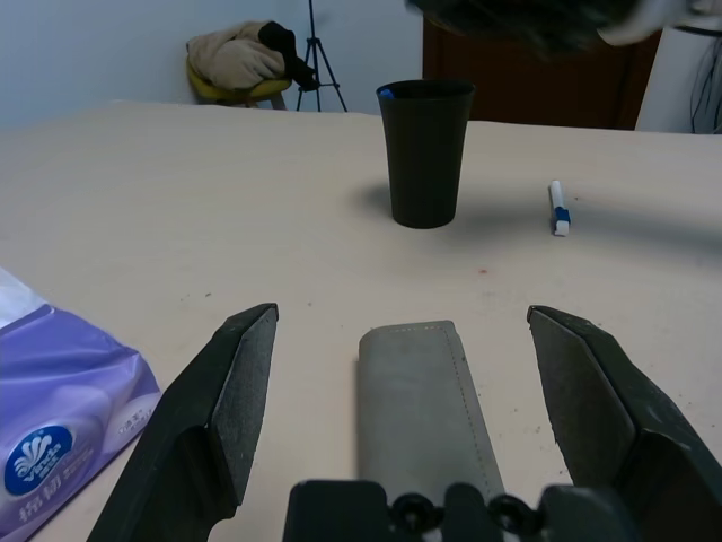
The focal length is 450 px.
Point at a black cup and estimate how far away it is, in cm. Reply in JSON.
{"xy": [424, 113], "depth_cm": 33.4}
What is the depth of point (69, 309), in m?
0.330
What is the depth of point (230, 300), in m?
0.327
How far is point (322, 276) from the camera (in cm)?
34.6
